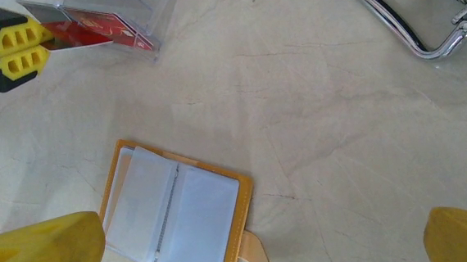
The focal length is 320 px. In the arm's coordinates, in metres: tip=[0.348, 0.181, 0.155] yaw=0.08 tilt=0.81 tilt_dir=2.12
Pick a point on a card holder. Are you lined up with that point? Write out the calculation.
Card holder: pixel (175, 224)
Spot straight below the gripper: (354, 202)
Error right in the image: about -0.149 m
Error up in the image: about -0.019 m
Image right, in the arm's axes = (cos(yaw), sin(yaw)) = (cos(0.08), sin(0.08)) = (0.997, 0.080)
Image up, in the arm's axes = (-sin(yaw), cos(yaw)) = (-0.080, 0.997)
Move = error right * image right + error up * image up = -0.149 * (0.997, 0.080) + (-0.019) * (-0.080, 0.997) = (-0.147, -0.031) m
New position = tip + move = (0.348, 0.181) + (-0.147, -0.031) = (0.201, 0.150) m
Distance to move = sqrt((-0.147)^2 + (-0.031)^2) = 0.150 m
Lined up (within 0.02 m)? 0.150 >= 0.02, so no
